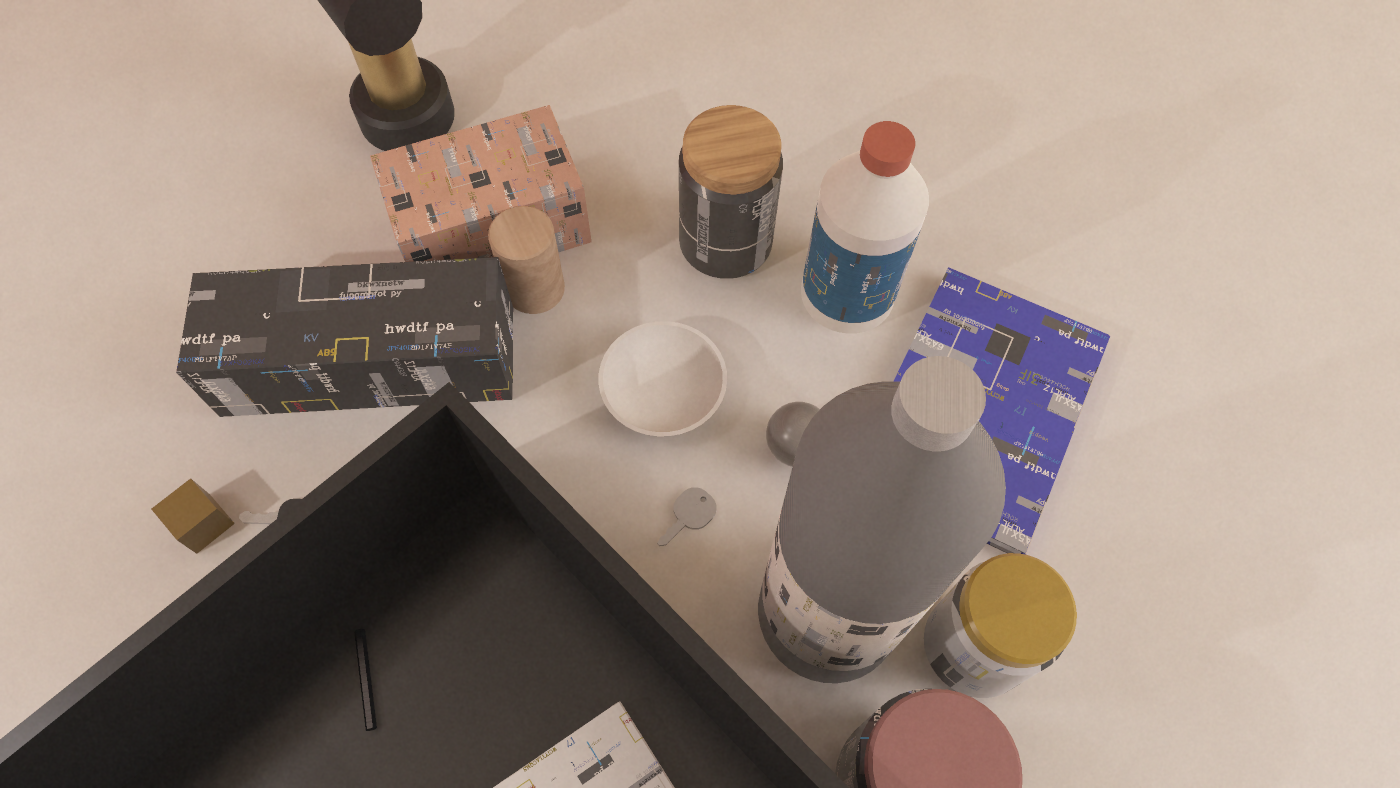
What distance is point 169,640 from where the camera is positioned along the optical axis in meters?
0.516

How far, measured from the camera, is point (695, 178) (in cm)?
65.1

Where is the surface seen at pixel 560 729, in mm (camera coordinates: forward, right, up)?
(602, -82, -197)

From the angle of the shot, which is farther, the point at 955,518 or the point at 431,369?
the point at 431,369

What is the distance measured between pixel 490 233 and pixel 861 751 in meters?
0.390

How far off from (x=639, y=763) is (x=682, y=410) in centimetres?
22.7

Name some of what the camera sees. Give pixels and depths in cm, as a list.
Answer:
- box (347, 336): 64.0 cm
- bowl (662, 378): 70.1 cm

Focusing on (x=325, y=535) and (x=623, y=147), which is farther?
(x=623, y=147)

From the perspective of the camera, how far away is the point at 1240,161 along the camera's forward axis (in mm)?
794

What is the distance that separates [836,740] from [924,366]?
1.060 feet

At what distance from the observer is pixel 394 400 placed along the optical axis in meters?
0.684

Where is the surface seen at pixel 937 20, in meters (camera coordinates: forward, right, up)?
(0.853, 0.197, 0.311)

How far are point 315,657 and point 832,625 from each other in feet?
1.058

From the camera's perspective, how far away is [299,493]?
666mm

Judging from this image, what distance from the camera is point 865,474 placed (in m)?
0.389

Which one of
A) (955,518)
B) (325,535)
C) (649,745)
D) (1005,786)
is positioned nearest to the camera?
(955,518)

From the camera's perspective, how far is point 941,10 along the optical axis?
2.816 ft

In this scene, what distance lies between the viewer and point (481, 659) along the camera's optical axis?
2.029 ft
